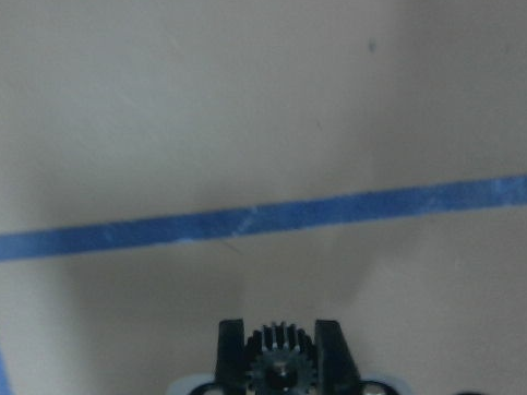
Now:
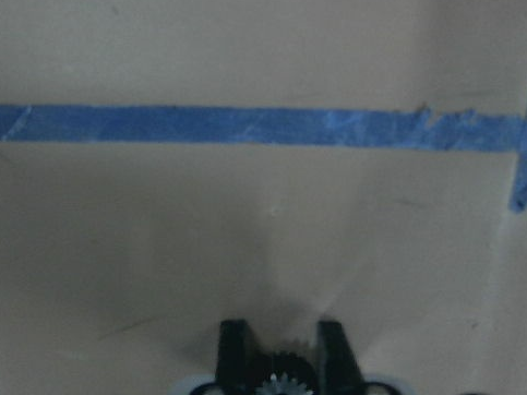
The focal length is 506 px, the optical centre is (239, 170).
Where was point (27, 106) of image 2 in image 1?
[253, 207]
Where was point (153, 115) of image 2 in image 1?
[353, 201]
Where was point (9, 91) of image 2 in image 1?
[238, 197]
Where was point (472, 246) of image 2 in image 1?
out of view
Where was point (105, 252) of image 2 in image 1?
[318, 314]
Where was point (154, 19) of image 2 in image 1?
[351, 128]
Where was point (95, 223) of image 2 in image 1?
[309, 291]
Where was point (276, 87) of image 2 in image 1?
[451, 167]
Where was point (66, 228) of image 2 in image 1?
[285, 299]
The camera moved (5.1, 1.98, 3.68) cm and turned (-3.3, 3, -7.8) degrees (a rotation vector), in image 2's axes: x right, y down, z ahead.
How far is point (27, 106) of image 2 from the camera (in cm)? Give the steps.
Match in image 1: (253, 207)
Lens distortion: small
Corrected for the turn = (253, 207) rotated by (3.3, -3, 7.8) degrees = (223, 178)
Disparity in x = 223 - 27 = 196 px
Pixels from centre = 223 - 239 = -16 px
Depth = (focal length * move right - pixels from centre * move ahead) / disparity = (506 * 5.1 - (-16) * 3.68) / 196 = (2580.6 - (-58.88)) / 196 = 2639.48 / 196 = 13.5 cm
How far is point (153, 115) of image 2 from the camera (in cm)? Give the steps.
Match in image 1: (353, 201)
Lens distortion: small
Corrected for the turn = (353, 201) rotated by (3.3, -3, 7.8) degrees = (322, 185)
Disparity in x = 322 - 153 = 169 px
Pixels from centre = 322 - 239 = 83 px
Depth = (focal length * move right - pixels from centre * move ahead) / disparity = (506 * 5.1 - 83 * 3.68) / 169 = (2580.6 - 305.44) / 169 = 2275.16 / 169 = 13.5 cm
